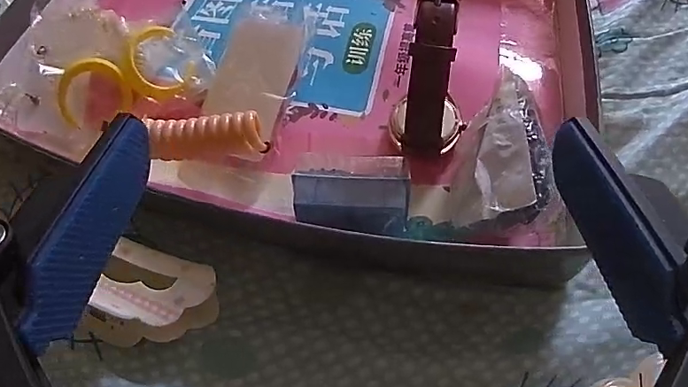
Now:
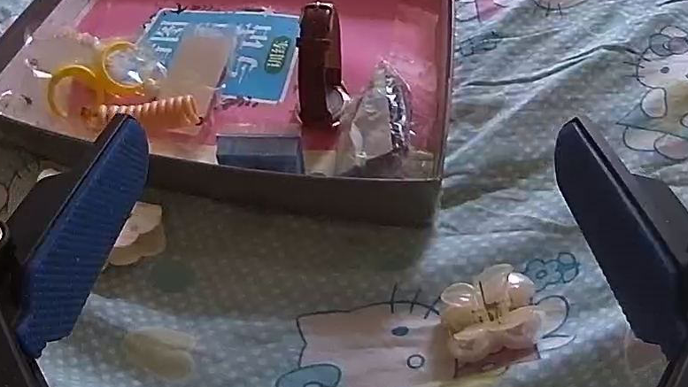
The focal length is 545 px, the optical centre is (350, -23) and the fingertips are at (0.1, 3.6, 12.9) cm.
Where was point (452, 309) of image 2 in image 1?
out of view
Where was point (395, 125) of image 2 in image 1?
[537, 165]
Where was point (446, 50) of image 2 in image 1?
[580, 52]
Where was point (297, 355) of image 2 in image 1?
out of view
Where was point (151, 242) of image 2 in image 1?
[201, 313]
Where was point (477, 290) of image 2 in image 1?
[635, 384]
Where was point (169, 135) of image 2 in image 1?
[220, 160]
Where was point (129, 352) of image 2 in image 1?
out of view
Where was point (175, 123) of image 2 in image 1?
[231, 147]
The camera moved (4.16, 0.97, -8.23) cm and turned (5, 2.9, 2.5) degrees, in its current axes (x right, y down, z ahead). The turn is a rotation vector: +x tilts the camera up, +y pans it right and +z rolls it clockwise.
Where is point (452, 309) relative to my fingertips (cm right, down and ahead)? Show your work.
Match in image 1: out of view, so can't triangulate
Estimated depth ≈ 20.0 cm
Right of the camera ≈ 4.4 cm
Down from the camera ≈ 14.3 cm
Offset = (right, down, depth) - fingertips = (4.4, 14.3, 20.0) - (0.1, 3.6, 12.9) = (4.3, 10.7, 7.1) cm
Would the fingertips close on that exact spot? no
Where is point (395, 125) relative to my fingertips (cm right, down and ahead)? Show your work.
Match in image 1: (537, 165)
Lens distortion: too large to triangulate
Estimated depth ≈ 26.6 cm
Right of the camera ≈ 2.2 cm
Down from the camera ≈ 7.5 cm
Offset = (right, down, depth) - fingertips = (2.2, 7.5, 26.6) - (0.1, 3.6, 12.9) = (2.1, 3.9, 13.7) cm
Would the fingertips close on that exact spot? no
